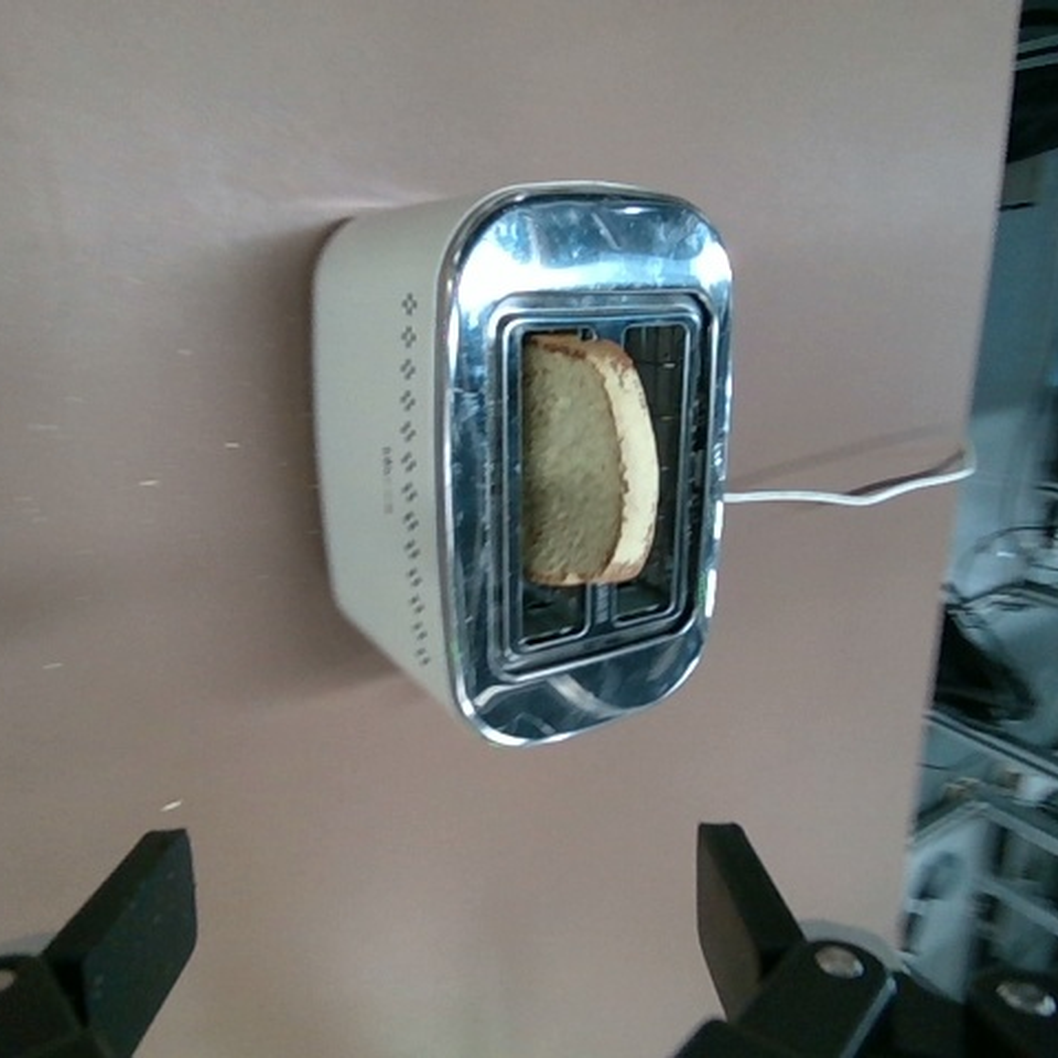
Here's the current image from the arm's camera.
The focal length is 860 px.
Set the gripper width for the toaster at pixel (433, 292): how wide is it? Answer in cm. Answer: 21.8 cm
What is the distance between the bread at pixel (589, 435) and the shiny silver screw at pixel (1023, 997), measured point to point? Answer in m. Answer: 0.267 m
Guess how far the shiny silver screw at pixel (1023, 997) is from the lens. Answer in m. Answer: 0.094 m
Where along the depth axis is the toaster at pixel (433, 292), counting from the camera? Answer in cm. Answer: 32.9 cm
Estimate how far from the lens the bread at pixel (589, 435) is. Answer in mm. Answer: 344 mm
